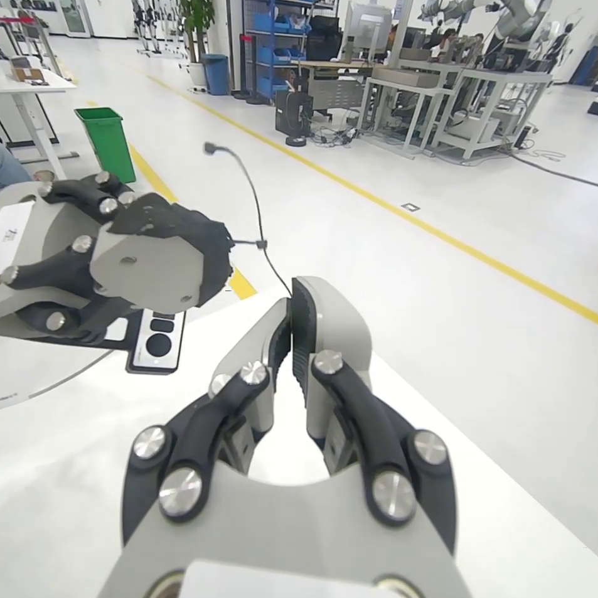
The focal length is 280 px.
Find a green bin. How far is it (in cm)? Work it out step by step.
Location: (102, 123)
Endpoints: (93, 150), (124, 136)
Apparent size = √((124 − 93)² + (150 − 136)²) = 34 px
Real size ≈ 23.4 cm
Depth = focal length × real size ÷ apparent size = 280 × 23.4 ÷ 34 = 192.7 cm
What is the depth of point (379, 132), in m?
3.742
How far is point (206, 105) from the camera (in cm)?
415.8
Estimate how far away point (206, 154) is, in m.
2.772
